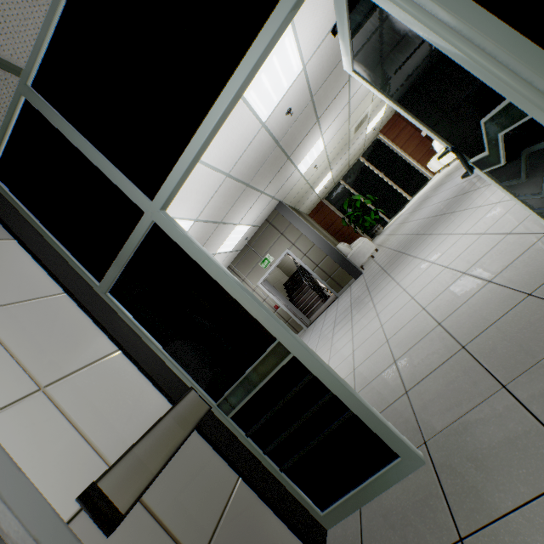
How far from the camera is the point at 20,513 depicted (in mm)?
890

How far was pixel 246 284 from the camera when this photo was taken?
900 cm

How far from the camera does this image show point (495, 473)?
1.09m

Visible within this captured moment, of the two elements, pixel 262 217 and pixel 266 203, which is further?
pixel 262 217

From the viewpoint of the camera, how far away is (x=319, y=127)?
6.48 m

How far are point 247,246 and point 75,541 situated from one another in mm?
8087

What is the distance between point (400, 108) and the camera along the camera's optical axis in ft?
6.60

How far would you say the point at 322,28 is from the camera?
3.83 m

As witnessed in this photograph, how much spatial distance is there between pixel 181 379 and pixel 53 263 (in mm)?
1118

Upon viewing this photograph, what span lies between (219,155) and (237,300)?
3.25 m

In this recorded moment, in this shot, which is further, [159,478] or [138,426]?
[138,426]

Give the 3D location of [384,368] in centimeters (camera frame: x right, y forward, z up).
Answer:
(104, 250, -89)

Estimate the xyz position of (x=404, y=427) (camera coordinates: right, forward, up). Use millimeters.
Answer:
(830, 1707, -979)

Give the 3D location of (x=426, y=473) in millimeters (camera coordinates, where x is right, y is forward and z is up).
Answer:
(759, 1339, -994)

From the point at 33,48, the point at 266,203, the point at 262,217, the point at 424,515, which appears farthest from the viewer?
the point at 262,217

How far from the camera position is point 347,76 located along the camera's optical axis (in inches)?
222

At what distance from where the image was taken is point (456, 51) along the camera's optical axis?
44.7 inches

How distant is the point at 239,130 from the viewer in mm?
4027

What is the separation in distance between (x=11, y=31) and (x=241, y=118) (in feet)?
8.71

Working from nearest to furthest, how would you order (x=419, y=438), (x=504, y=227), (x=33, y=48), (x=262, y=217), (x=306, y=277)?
(x=419, y=438) → (x=33, y=48) → (x=504, y=227) → (x=262, y=217) → (x=306, y=277)

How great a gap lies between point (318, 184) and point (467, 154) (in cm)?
939

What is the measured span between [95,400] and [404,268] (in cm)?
456

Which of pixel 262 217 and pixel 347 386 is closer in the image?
pixel 347 386
